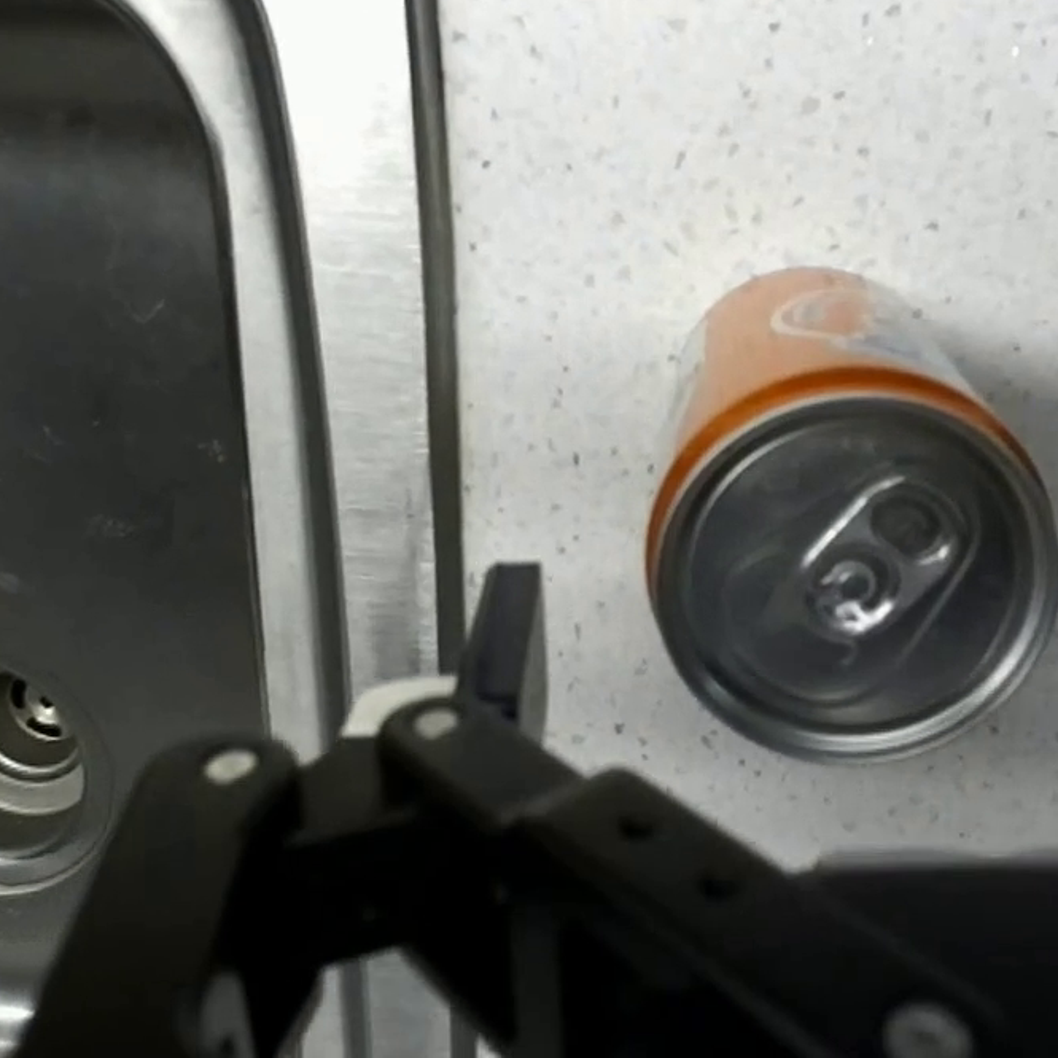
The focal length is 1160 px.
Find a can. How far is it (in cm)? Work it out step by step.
Location: (851, 551)
Endpoints: (661, 483), (1056, 558)
Apparent size = √((1056 - 661)² + (558 - 483)²) = 402 px
True size ≈ 5.4 cm
Depth = focal length · true size / apparent size = 1160 · 5.4 / 402 = 15.6 cm
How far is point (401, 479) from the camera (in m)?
0.264
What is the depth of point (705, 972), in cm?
7.7
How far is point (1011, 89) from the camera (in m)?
0.232
